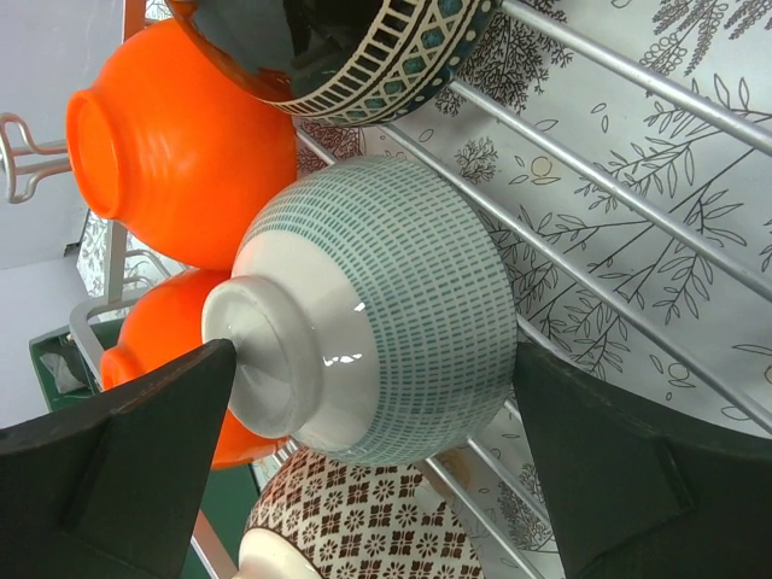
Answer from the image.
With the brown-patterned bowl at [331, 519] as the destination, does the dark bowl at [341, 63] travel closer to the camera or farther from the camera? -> farther
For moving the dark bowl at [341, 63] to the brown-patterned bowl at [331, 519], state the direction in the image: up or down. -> down
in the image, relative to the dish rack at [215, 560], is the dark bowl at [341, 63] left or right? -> right
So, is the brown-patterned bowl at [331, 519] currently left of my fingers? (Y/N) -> Y
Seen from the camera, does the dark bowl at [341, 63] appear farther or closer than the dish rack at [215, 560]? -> closer
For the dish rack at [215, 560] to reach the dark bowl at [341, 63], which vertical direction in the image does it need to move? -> up
